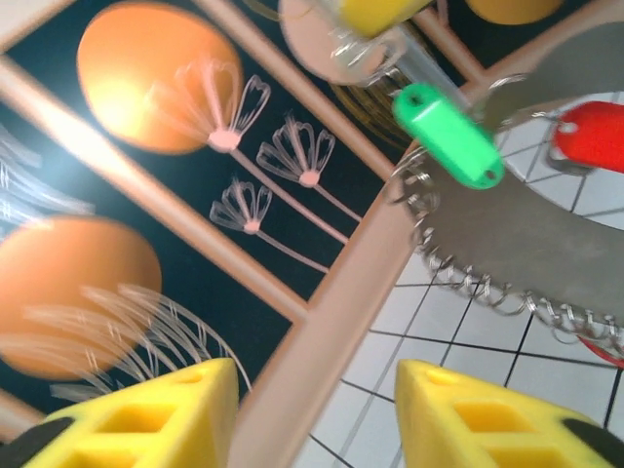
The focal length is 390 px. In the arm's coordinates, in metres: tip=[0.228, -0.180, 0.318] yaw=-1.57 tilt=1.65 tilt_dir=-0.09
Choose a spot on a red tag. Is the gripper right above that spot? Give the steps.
Red tag: at (590, 136)
Where the gripper would land: below the picture
Gap right in the picture ≈ 0.106 m
Gap up in the picture ≈ 0.068 m
Picture right, in the arm's axes = (cos(yaw), sin(yaw)) = (cos(-1.57), sin(-1.57)) = (0.001, -1.000)
Picture up, in the arm's axes = (-sin(yaw), cos(yaw)) = (1.000, 0.001)
Move = gap right × picture right + gap up × picture up = 0.106 × (0.001, -1.000) + 0.068 × (1.000, 0.001) = (0.068, -0.106) m
Target = tip + move = (0.228, -0.180) + (0.068, -0.106) = (0.296, -0.286) m
Length of the move = √(0.068² + (-0.106)²) = 0.126 m
Lined up (within 0.02 m)? 0.126 ≥ 0.02, so no
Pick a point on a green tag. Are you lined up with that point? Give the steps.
Green tag: at (448, 136)
Where the gripper would land: below the picture
Gap right in the picture ≈ 0.070 m
Gap up in the picture ≈ 0.068 m
Picture right, in the arm's axes = (cos(yaw), sin(yaw)) = (cos(-1.57), sin(-1.57)) = (0.001, -1.000)
Picture up, in the arm's axes = (-sin(yaw), cos(yaw)) = (1.000, 0.001)
Move = gap right × picture right + gap up × picture up = 0.070 × (0.001, -1.000) + 0.068 × (1.000, 0.001) = (0.068, -0.070) m
Target = tip + move = (0.228, -0.180) + (0.068, -0.070) = (0.296, -0.250) m
Length of the move = √(0.068² + (-0.070)²) = 0.098 m
Lined up (within 0.02 m)? 0.098 ≥ 0.02, so no
